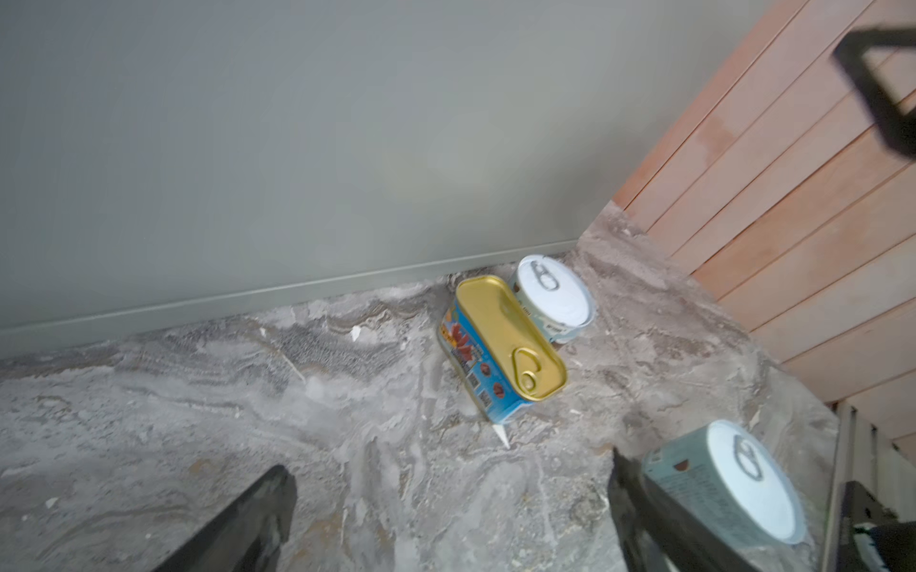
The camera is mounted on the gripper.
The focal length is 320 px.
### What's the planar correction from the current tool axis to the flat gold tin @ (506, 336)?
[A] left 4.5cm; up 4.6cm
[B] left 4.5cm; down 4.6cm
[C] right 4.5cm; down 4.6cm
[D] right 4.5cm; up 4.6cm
C

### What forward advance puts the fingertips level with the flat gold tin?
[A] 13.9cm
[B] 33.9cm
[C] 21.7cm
A

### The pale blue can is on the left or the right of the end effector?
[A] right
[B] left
A

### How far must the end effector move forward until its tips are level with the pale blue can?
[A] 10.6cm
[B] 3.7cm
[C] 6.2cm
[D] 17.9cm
D

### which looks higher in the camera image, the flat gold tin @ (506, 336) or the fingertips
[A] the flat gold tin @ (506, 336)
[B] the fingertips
A

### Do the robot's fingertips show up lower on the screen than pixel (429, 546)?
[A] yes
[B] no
B

